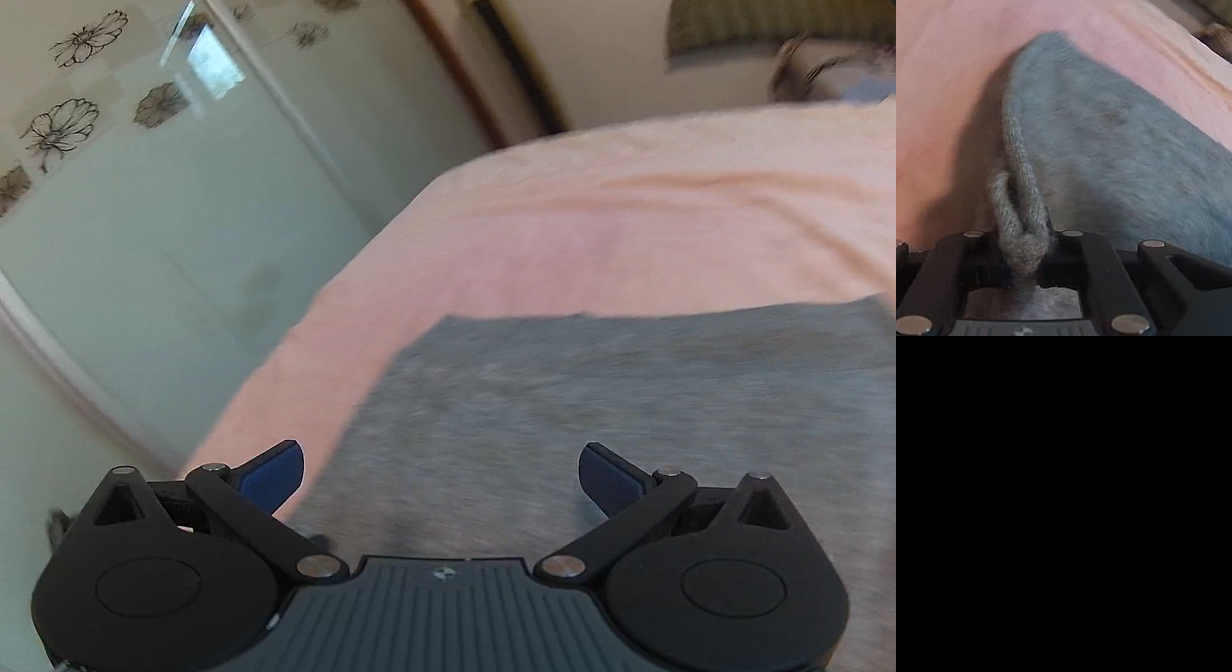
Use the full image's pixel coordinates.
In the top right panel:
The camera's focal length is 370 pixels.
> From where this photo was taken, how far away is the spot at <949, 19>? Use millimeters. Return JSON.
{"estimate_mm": 273}
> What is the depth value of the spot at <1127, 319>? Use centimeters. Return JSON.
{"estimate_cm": 6.6}
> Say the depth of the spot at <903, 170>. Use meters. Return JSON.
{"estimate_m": 0.173}
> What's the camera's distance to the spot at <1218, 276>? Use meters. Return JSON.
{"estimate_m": 0.082}
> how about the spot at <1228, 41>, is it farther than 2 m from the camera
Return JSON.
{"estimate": false}
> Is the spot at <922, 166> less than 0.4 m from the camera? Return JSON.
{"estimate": true}
